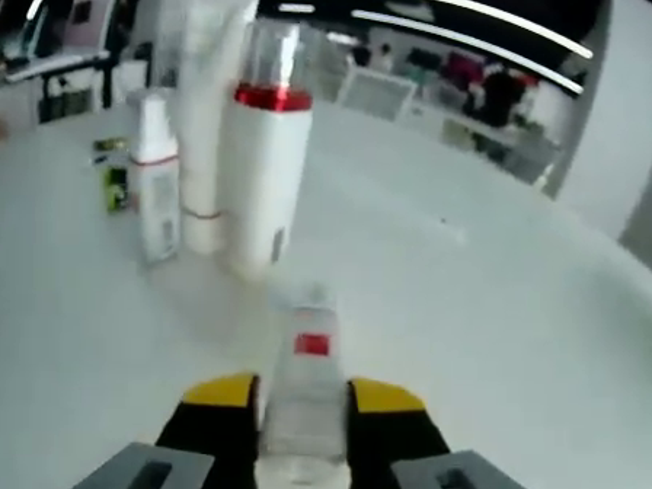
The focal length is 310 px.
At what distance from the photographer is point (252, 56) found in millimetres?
146

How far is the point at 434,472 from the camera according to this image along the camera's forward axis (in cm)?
5.2

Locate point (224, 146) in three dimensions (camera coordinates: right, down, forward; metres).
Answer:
(-0.061, -0.059, 0.173)

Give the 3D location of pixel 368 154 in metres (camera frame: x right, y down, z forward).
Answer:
(0.079, -0.160, 0.537)

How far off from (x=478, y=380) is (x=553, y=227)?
49.3cm

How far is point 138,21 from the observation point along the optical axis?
2850mm

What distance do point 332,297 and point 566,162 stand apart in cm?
265.5

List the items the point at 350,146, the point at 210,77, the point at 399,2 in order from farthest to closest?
the point at 399,2 > the point at 350,146 > the point at 210,77

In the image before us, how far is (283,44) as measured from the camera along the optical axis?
134 millimetres

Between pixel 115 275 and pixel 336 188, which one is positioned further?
pixel 336 188

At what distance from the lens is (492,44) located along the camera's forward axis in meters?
2.90

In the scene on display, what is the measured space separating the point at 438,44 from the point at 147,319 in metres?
4.38

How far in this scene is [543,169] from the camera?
1496mm

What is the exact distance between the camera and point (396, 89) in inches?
63.79

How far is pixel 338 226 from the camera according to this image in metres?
0.30

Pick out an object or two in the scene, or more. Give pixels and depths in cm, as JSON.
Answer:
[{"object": "standing bottles", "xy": [261, 163], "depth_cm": 16.3}]

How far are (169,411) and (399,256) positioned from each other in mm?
226

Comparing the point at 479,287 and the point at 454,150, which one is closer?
the point at 479,287
